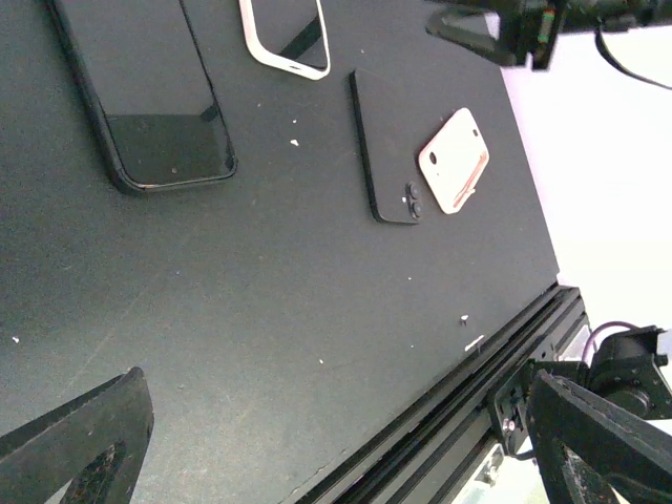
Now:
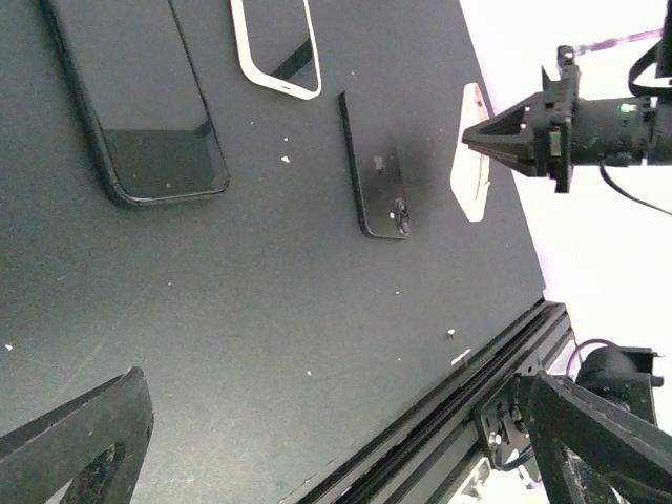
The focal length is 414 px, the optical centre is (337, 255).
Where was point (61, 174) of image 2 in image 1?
[64, 161]
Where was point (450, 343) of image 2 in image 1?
[464, 329]
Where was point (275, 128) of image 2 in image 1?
[283, 110]
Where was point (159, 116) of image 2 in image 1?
[163, 98]
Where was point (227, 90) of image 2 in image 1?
[233, 71]
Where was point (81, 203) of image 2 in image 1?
[85, 190]
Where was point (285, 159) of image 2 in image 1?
[294, 142]
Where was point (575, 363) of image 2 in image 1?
[590, 349]
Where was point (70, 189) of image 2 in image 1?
[74, 176]
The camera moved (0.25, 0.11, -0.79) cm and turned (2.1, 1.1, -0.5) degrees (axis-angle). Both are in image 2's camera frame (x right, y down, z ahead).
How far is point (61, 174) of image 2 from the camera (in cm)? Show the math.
Match in image 1: (64, 161)
Lens distortion: small
Without the rotation = (64, 161) rotated by (-2.1, -1.1, 0.5) degrees = (55, 173)
Shift in x = 55 - 61 = -6 px, too small to triangulate
Depth ≈ 20.5 cm
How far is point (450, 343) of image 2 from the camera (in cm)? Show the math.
Match in image 1: (464, 329)
Lens distortion: small
Without the rotation = (464, 329) rotated by (-2.1, -1.1, 0.5) degrees = (456, 345)
Shift in x = 456 - 450 = 6 px, too small to triangulate
Depth ≈ 43.3 cm
